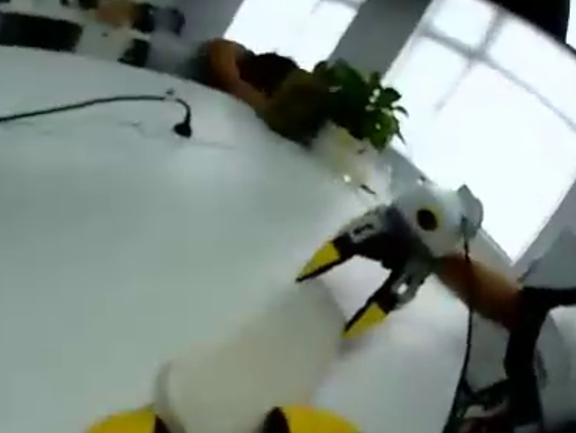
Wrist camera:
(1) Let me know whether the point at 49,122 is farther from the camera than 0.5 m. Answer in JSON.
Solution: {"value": false}
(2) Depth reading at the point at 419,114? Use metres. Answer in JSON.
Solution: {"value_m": 2.444}
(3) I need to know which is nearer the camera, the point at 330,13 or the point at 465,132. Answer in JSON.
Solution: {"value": "point at 465,132"}
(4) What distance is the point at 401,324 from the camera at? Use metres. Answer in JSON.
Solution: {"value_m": 0.424}
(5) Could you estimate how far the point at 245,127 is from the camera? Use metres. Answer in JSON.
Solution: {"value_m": 0.881}
